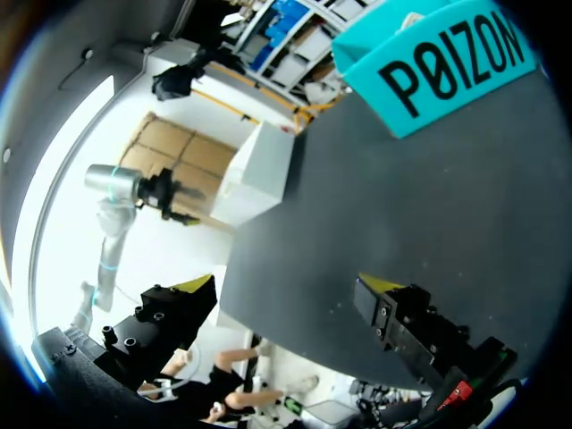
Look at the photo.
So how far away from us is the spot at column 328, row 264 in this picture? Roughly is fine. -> about 32 cm
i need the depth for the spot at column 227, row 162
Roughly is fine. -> about 169 cm
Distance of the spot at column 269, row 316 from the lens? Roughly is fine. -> about 41 cm
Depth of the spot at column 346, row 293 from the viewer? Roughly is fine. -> about 27 cm
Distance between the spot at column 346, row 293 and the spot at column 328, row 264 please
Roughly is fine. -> about 7 cm
